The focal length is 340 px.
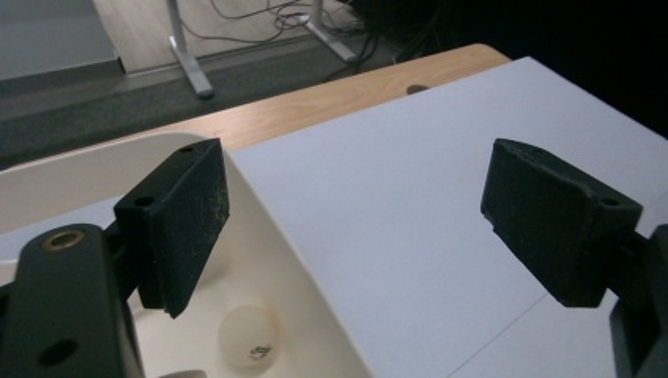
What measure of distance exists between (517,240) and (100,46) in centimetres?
176.0

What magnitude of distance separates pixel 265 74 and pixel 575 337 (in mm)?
1613

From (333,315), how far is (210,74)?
166.8 centimetres

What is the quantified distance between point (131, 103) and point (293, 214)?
4.510ft

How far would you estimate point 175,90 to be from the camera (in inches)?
58.29

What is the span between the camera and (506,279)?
0.318 m

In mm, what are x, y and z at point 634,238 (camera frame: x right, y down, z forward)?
(62, 10, 69)

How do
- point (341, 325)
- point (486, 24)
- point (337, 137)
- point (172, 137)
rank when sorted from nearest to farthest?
point (341, 325) < point (172, 137) < point (337, 137) < point (486, 24)

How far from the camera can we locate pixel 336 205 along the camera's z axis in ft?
1.132

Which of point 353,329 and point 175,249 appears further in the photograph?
point 353,329

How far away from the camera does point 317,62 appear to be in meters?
1.795

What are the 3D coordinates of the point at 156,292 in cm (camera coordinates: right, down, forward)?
(-3.8, 2.2, 7.2)

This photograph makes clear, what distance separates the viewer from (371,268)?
30.5 cm

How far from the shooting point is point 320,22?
1.951 meters

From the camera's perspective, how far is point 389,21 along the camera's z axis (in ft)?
6.139

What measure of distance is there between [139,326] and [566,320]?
353 millimetres

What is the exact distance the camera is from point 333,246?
1.029ft

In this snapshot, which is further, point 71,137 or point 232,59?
point 232,59

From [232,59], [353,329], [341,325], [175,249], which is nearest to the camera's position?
[175,249]

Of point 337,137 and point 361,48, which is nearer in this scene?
point 337,137

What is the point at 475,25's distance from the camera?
1466mm

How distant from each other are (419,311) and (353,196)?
0.129m

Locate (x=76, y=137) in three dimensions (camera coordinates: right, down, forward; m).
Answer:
(-0.935, -0.185, 1.235)
